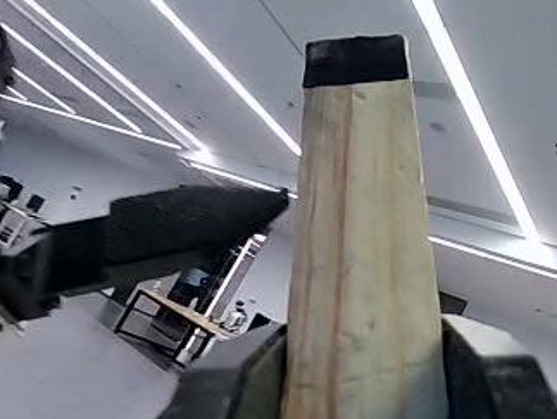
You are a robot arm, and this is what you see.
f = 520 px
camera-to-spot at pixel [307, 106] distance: 13.2 cm
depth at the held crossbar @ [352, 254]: 10.5 cm
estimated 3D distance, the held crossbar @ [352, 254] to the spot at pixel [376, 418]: 3.5 cm
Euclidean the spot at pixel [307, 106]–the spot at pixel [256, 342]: 6.5 cm
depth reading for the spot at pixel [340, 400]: 8.4 cm
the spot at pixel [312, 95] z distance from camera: 13.4 cm
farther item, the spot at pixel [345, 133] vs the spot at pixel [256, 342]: the spot at pixel [345, 133]
